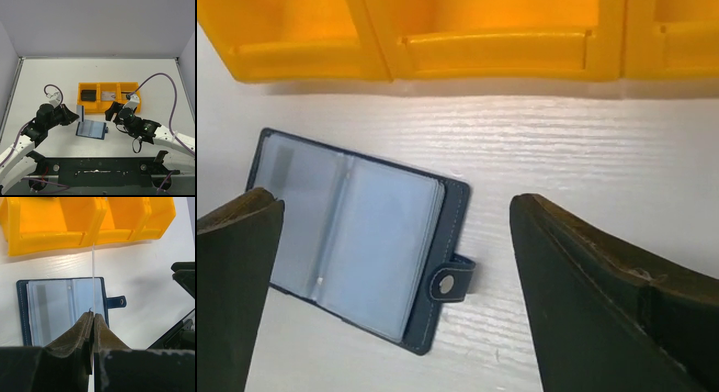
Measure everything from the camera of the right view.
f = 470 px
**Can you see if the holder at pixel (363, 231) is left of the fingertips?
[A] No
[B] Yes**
B

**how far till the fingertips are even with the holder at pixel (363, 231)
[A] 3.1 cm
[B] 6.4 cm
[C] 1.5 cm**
B

